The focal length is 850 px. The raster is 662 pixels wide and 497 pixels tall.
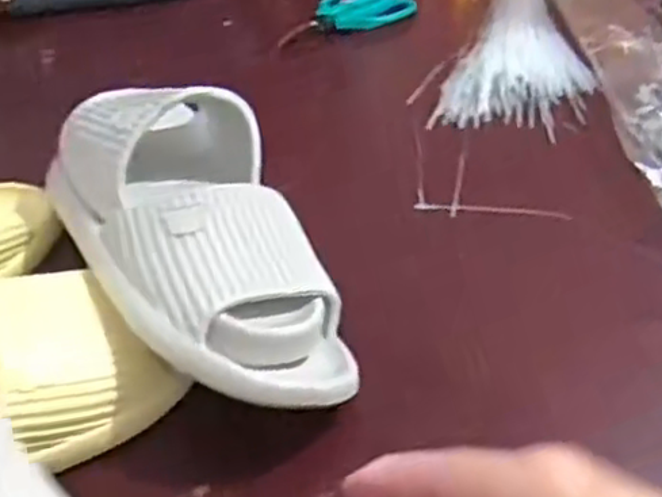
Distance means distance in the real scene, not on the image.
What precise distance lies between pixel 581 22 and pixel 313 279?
16.71 inches

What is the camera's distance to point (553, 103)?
0.69 m

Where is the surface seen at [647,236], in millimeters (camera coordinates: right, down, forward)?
(203, -8, 549)

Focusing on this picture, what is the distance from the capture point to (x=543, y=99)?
0.69 m

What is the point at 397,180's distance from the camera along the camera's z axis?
2.017 feet

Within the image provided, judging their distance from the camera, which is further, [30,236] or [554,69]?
[554,69]

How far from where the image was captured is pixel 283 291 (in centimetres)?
45.3

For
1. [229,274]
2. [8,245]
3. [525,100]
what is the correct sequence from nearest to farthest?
[229,274] < [8,245] < [525,100]

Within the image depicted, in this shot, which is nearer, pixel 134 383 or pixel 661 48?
pixel 134 383

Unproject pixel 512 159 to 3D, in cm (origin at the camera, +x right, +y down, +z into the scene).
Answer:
(13.5, -6.6, 63.3)

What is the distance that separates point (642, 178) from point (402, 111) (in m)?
0.19

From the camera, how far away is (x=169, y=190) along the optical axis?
19.00 inches

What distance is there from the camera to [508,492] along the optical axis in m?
0.28

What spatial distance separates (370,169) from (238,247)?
0.20m

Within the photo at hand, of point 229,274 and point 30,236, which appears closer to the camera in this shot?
point 229,274

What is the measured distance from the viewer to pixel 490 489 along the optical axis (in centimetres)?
28.3

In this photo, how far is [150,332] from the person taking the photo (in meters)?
0.43

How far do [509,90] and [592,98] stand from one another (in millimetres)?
65

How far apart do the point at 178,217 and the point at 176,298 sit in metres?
0.05

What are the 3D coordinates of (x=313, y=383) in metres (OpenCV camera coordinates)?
(-0.009, 0.071, 0.443)

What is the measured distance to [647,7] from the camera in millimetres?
753

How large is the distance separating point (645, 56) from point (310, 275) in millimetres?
392

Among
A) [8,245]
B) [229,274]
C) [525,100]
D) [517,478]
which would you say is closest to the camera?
[517,478]
